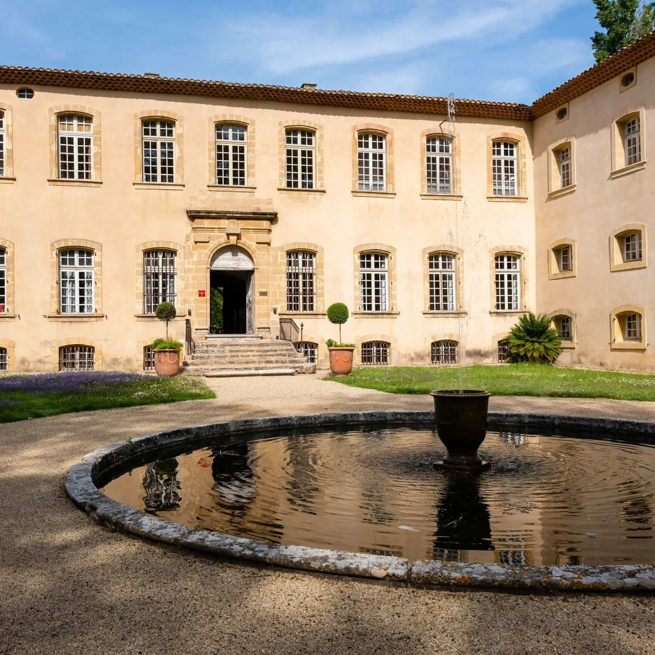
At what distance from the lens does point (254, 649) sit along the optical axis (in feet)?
7.89

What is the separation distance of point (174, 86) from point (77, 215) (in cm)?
472

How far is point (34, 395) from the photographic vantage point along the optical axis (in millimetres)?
11016

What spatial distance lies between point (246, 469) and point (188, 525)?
1.63 meters

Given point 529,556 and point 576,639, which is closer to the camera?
point 576,639

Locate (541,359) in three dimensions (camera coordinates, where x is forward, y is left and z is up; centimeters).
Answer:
(1958, -662, -99)

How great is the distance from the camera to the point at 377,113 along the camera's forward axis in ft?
66.1

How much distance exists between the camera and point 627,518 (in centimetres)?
417

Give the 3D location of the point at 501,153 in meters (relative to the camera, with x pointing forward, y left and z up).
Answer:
(21.14, -5.79, 5.82)

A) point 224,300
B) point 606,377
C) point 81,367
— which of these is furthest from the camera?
point 224,300

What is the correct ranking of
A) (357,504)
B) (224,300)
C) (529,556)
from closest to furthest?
(529,556) → (357,504) → (224,300)

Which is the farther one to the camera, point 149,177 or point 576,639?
point 149,177

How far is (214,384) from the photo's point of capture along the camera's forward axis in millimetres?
13922

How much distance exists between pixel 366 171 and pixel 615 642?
18.9 meters

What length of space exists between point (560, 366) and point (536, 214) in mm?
5214

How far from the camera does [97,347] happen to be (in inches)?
713

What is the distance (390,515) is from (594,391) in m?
8.93

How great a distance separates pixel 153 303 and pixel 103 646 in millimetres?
16903

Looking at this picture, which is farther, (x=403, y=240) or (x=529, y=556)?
(x=403, y=240)

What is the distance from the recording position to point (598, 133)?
1812 centimetres

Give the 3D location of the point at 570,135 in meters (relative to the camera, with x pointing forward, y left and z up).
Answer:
(19.30, -7.39, 5.85)

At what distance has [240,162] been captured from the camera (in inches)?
764

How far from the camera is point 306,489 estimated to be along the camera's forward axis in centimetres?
500
